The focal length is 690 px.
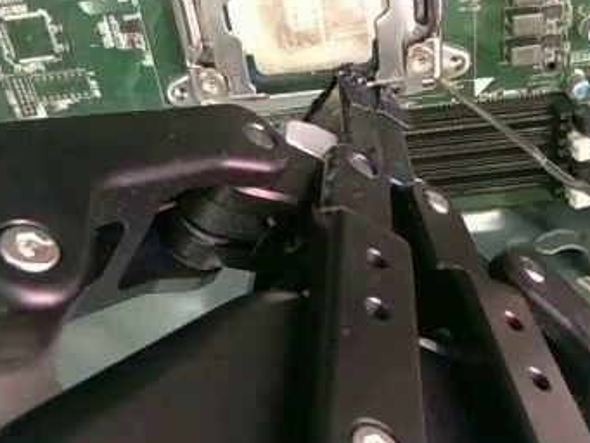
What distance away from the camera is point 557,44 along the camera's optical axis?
21.9 cm

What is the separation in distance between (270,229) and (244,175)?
0.012 meters

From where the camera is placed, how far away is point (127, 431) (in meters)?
0.063

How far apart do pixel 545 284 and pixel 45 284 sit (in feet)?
0.262

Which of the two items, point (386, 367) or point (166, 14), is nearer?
point (386, 367)

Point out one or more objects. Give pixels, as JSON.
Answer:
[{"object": "thin wire locking lever", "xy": [538, 154]}]

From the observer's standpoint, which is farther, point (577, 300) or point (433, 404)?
point (577, 300)

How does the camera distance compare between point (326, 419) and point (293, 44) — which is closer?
point (326, 419)

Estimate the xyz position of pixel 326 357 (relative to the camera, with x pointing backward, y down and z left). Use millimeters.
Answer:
(-73, 14, -3)

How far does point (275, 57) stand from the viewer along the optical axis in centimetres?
21.7

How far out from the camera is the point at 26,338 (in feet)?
0.227

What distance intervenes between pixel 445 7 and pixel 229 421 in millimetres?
177

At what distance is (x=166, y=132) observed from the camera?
9.9 centimetres

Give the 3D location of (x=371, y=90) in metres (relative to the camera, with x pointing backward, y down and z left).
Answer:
(-0.159, -0.031, -0.018)

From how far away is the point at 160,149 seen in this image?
0.095 m

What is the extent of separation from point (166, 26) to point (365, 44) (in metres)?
0.065

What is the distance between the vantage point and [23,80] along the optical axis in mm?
233

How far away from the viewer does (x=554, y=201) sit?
10.19 inches
